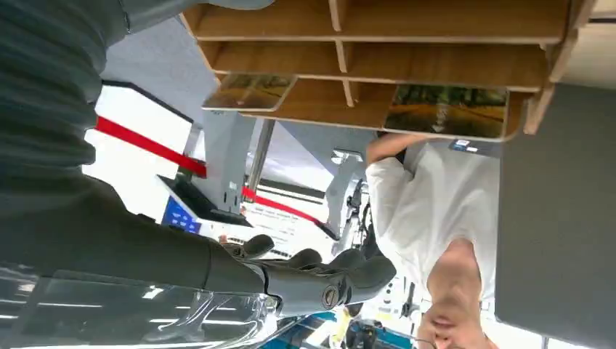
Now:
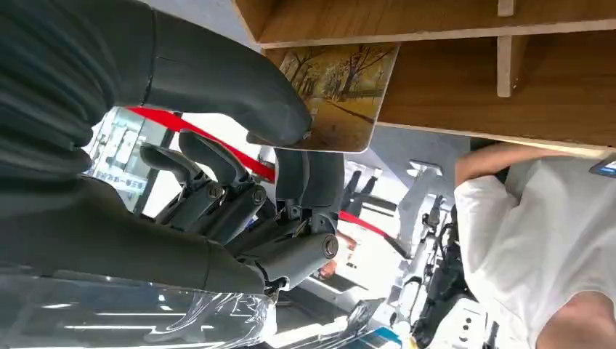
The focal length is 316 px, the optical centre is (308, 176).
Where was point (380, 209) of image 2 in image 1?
[310, 198]
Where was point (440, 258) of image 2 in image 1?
[365, 237]
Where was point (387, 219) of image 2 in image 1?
[317, 207]
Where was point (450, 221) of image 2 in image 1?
[370, 201]
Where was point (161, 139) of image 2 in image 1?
hidden
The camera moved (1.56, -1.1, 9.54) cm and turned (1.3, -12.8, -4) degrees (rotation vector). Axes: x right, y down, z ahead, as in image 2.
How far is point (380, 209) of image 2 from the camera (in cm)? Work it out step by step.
In image 1: (310, 198)
Lens distortion: small
Corrected for the turn = (310, 198) rotated by (-1.3, 12.8, 4) degrees = (380, 209)
Disparity in x = 380 - 380 = 0 px, too small to triangulate
Estimated depth ≈ 751.5 cm
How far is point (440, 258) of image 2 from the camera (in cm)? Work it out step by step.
In image 1: (365, 237)
Lens distortion: small
Corrected for the turn = (365, 237) rotated by (-1.3, 12.8, 4) degrees = (438, 256)
Disparity in x = 438 - 440 = -2 px, too small to triangulate
Estimated depth ≈ 185.9 cm
